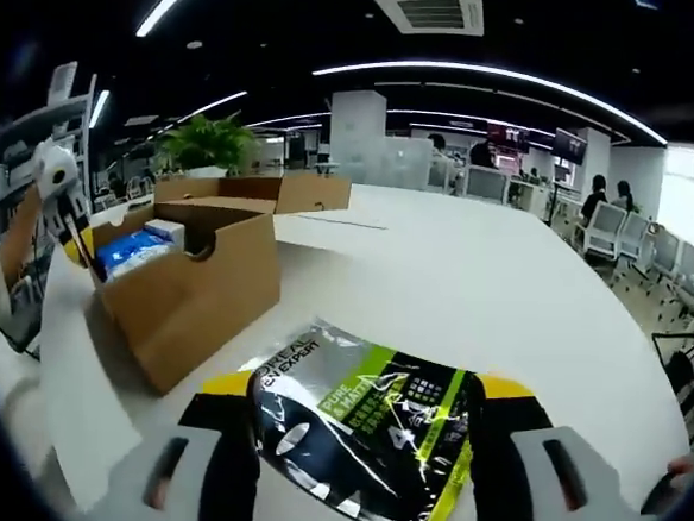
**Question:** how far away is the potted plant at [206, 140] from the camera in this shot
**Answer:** 0.690 meters

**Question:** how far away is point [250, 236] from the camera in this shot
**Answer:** 0.189 meters

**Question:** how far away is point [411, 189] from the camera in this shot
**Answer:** 1.081 meters

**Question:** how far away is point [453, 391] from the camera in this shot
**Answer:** 0.137 meters

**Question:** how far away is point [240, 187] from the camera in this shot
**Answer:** 0.424 meters

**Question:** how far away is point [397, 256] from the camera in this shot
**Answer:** 0.355 meters

